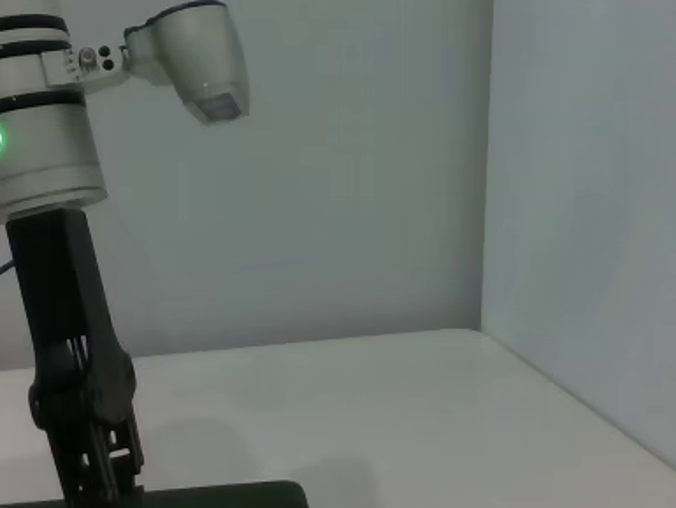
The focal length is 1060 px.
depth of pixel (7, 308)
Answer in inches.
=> around 34.6 in
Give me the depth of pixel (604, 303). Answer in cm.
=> around 79.7 cm
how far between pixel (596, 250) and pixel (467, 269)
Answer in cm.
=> around 22.0 cm
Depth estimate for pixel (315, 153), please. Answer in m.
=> around 0.923 m
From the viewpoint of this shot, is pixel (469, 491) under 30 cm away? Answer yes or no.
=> no
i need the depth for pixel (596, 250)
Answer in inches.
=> around 31.5 in
